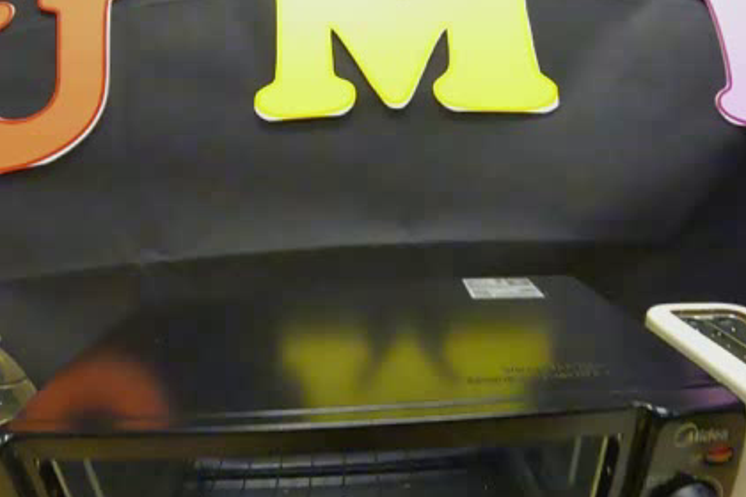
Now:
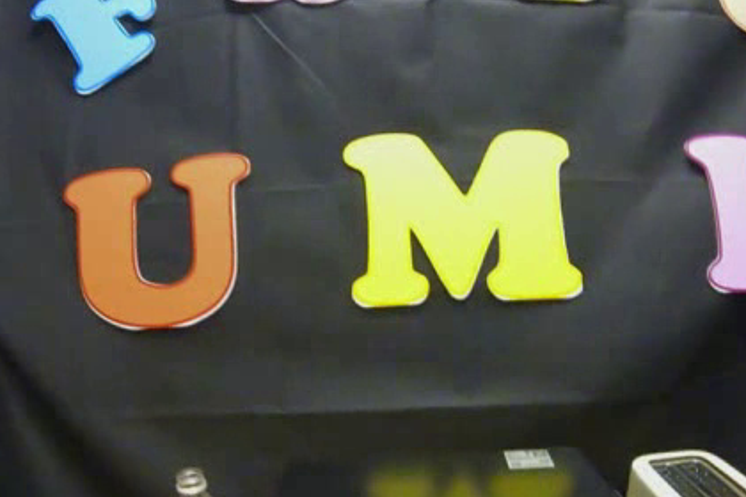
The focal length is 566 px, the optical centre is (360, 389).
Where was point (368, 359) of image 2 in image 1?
[277, 187]
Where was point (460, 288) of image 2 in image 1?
[398, 95]
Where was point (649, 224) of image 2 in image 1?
[639, 42]
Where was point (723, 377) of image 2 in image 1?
[737, 230]
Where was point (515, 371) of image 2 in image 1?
[474, 200]
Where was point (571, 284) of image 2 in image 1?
[544, 97]
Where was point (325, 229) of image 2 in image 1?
[223, 37]
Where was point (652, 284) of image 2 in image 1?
[648, 107]
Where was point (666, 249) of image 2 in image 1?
[663, 70]
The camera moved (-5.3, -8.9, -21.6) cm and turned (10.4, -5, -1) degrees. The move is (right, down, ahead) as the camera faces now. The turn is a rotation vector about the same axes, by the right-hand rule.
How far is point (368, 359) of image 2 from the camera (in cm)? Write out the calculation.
Same point in image 1: (277, 187)
Lens distortion: too large to triangulate
Estimated depth: about 86.5 cm
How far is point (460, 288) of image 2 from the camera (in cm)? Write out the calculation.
Same point in image 1: (398, 95)
Lens distortion: too large to triangulate
Estimated depth: about 83.7 cm
